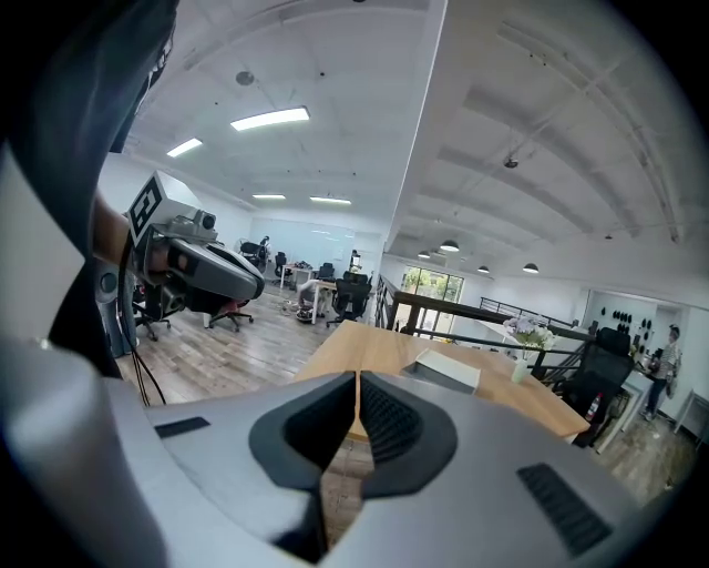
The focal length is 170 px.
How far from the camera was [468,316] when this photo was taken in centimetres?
106.2

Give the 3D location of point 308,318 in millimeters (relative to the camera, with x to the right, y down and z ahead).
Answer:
(-861, 534, 2903)

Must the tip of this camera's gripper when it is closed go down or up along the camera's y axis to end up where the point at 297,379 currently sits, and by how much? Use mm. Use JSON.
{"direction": "down", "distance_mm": 230}

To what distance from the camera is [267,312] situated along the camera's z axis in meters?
2.93

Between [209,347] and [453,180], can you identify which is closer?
[209,347]

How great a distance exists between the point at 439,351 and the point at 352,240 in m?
5.04

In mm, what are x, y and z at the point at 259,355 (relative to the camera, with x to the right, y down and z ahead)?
(-1088, 746, 1658)

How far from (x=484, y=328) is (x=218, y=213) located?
10.22 m

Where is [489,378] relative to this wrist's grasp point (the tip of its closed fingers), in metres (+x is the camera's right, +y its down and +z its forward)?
(0.642, 0.377, 0.517)

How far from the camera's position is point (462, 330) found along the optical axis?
5.74 metres

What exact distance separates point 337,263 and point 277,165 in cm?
356.9

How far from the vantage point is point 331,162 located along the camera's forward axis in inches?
146.71

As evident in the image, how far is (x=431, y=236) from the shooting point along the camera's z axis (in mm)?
6002

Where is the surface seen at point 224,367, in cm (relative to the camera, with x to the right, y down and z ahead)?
(-127.3, 75.6, 127.7)

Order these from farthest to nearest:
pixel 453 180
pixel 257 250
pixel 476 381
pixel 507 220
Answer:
pixel 507 220 → pixel 453 180 → pixel 257 250 → pixel 476 381

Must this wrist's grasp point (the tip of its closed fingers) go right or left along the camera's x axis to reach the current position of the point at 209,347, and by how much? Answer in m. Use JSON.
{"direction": "left", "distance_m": 1.638}

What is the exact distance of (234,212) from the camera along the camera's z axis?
4.82 metres

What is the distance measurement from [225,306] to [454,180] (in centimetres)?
471.2

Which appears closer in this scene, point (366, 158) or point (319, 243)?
point (366, 158)

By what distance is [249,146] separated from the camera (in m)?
3.06

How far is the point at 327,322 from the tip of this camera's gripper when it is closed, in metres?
2.95

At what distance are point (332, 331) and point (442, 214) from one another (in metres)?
5.12

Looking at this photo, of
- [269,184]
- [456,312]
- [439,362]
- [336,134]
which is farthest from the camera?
[269,184]

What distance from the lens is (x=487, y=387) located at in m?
0.55

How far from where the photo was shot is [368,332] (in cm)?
100.4

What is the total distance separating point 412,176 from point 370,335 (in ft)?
5.39

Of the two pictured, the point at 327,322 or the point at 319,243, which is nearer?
the point at 327,322
